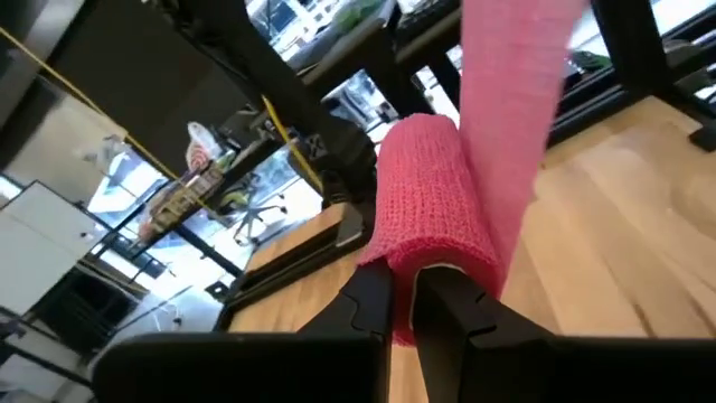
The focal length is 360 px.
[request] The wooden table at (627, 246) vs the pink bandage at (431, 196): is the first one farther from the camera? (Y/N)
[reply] Y.
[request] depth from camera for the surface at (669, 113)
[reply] About 36.5 cm.
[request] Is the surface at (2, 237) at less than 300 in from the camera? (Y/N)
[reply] Y.
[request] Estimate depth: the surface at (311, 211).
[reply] About 309.0 cm.
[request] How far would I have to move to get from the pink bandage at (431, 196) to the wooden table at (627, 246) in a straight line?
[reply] About 28.9 cm.
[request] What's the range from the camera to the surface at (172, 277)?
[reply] About 441.7 cm.
